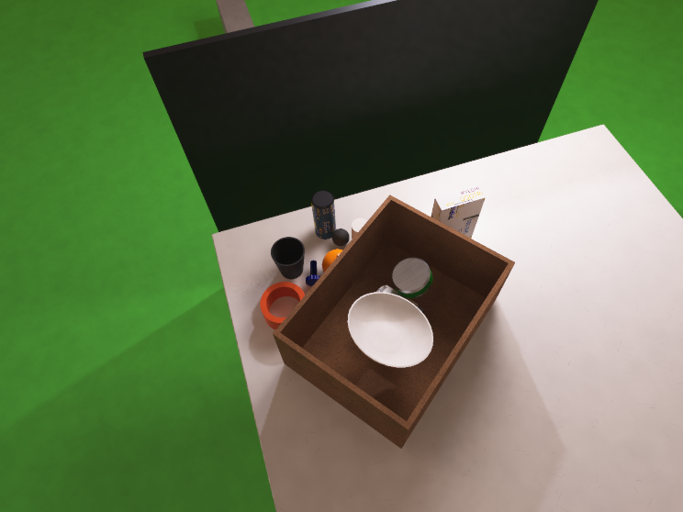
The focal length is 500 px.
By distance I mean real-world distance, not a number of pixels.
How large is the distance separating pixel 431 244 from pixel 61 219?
1676mm

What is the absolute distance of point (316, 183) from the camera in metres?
1.585

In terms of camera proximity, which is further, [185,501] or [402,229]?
[185,501]

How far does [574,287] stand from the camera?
1.165 metres

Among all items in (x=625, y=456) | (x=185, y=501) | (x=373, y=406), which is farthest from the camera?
(x=185, y=501)

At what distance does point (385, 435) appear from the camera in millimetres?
995

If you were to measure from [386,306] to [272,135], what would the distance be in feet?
1.959

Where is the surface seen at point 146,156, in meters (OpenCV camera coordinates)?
(-0.874, -0.446, 2.264)

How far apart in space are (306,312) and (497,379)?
16.81 inches

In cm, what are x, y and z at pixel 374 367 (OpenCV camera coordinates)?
(7.0, 23.9, 107.9)

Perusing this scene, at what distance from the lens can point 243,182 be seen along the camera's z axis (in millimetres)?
1474

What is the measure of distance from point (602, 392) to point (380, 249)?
0.566 meters

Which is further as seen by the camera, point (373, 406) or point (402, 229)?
point (402, 229)

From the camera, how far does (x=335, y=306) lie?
1155 millimetres

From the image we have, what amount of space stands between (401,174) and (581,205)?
0.593 meters

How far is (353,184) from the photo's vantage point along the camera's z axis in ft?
5.412

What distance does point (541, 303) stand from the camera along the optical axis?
114.7 centimetres

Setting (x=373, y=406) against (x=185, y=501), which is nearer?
(x=373, y=406)

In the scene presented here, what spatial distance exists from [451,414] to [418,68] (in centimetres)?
87.0

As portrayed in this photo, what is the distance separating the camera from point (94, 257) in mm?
1996

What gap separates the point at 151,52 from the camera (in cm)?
107.3

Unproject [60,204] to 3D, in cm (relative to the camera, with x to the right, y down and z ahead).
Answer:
(-119.2, -22.0, 213.9)

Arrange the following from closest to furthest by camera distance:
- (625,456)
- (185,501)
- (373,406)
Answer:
1. (373,406)
2. (625,456)
3. (185,501)
